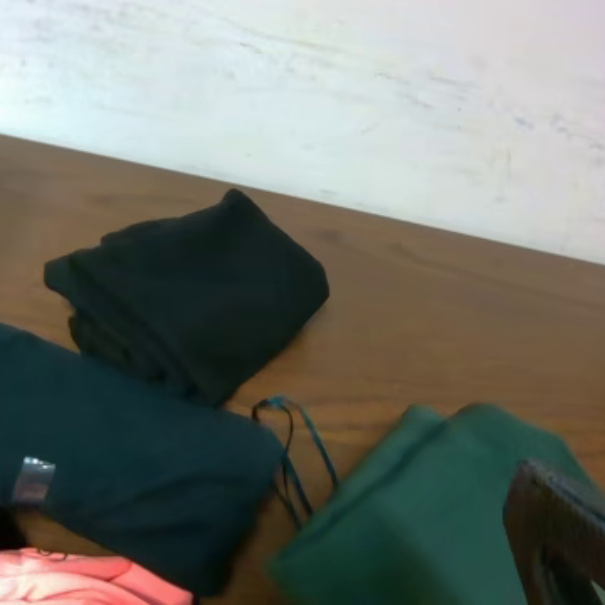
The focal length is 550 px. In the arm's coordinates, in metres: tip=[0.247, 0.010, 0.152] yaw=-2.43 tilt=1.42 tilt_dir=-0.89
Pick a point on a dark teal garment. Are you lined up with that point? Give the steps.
Dark teal garment: pixel (91, 439)
Where the gripper would land, going straight down: below the image
Offset right in the image ~ -0.048 m
Offset up in the image ~ 0.108 m
Image right, in the arm's axes = (cos(yaw), sin(yaw)) = (cos(-2.43), sin(-2.43)) = (-0.757, -0.653)
Image up, in the arm's axes = (-sin(yaw), cos(yaw)) = (0.653, -0.757)
Move = offset right * image right + offset up * image up = -0.048 * (-0.757, -0.653) + 0.108 * (0.653, -0.757) = (0.107, -0.050) m
Target = tip + move = (0.247, 0.010) + (0.107, -0.050) = (0.354, -0.040) m
Length of the move = sqrt(0.107**2 + (-0.050)**2) = 0.118 m
Lined up (within 0.02 m)? 0.118 >= 0.02, so no
